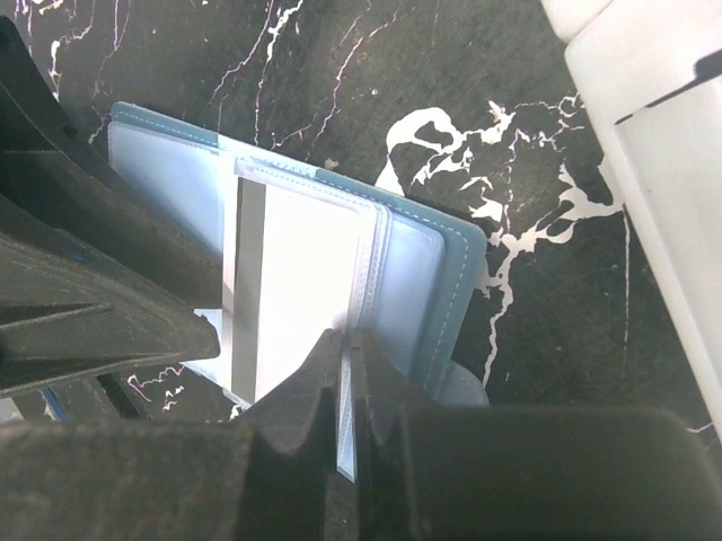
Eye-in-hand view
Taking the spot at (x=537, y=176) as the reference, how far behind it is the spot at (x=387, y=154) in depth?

21mm

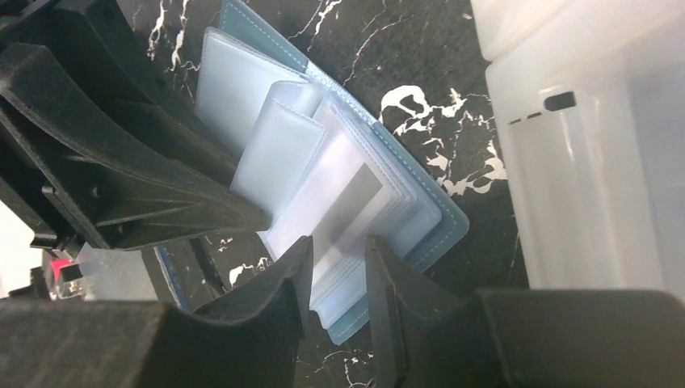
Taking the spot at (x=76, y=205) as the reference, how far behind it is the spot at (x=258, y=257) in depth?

88mm

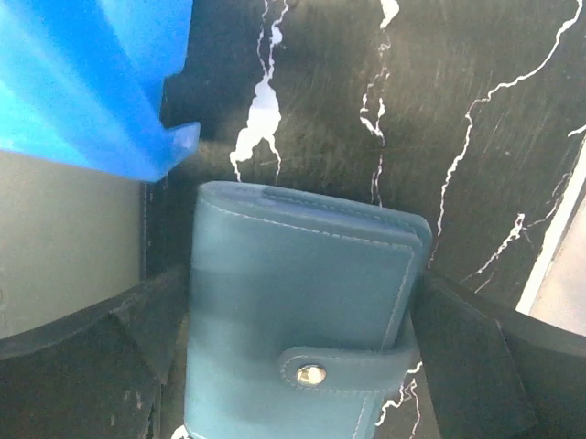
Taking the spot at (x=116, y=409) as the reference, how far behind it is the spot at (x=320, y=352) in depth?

30mm

